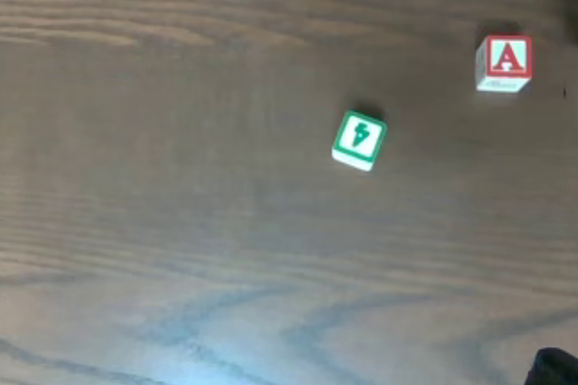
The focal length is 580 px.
Q1. How far should the jaws open to grab the red-edged block? Measure in centimeters. Round it. Return JSON.
A1. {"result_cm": 3}

